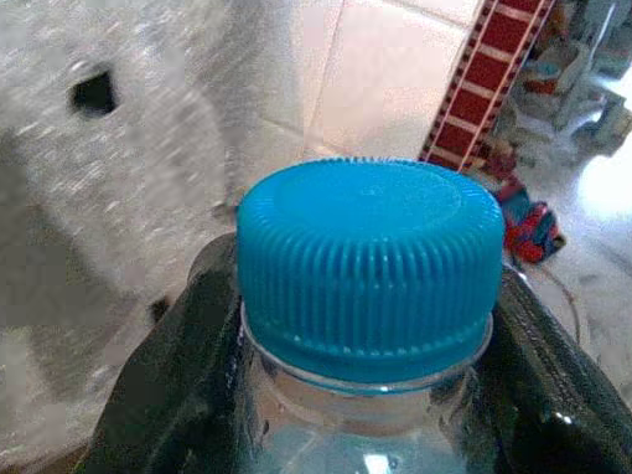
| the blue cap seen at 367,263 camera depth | 56 mm |
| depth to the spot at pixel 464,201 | 66 mm |
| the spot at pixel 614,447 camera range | 59 mm |
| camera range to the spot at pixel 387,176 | 72 mm |
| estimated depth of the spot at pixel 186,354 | 64 mm |
